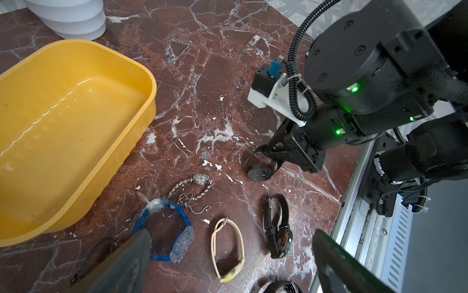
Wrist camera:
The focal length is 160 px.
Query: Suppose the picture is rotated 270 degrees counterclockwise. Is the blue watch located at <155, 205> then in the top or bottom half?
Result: top
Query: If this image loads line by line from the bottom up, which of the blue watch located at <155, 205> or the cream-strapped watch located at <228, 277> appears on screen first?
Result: the cream-strapped watch
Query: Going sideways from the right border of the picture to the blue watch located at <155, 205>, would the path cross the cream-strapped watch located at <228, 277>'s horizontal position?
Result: yes
